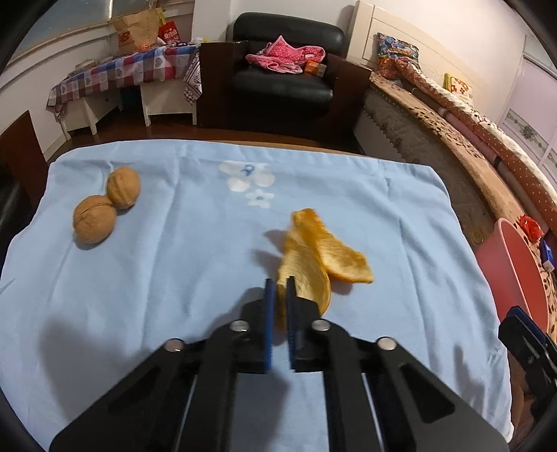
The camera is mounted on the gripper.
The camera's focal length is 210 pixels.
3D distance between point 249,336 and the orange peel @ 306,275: 65 mm.
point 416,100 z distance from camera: 764 mm.
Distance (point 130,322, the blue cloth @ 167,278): 40 mm.
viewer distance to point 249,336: 75 mm.
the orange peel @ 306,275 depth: 132 mm.
